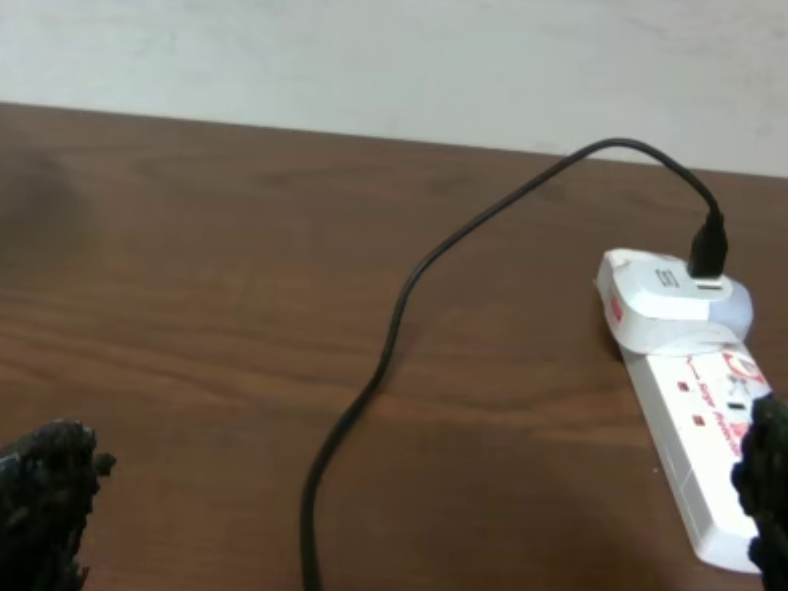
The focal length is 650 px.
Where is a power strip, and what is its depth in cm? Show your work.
Location: (678, 318)
Edges: (648, 424), (765, 380)
Span in the image = sqrt((765 - 648)^2 + (424 - 380)^2) = 125 px
Physical span: about 6.1 cm
Depth = focal length * physical span / span in the image = 650 * 6.1 / 125 = 31.7 cm
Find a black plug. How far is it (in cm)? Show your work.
Location: (706, 268)
Edges: (703, 277), (717, 210)
Span in the image = sqrt((717 - 703)^2 + (277 - 210)^2) = 68 px
Physical span: about 3.9 cm
Depth = focal length * physical span / span in the image = 650 * 3.9 / 68 = 37.3 cm
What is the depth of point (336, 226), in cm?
47.6
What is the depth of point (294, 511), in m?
0.272
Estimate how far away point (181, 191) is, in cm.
50.2
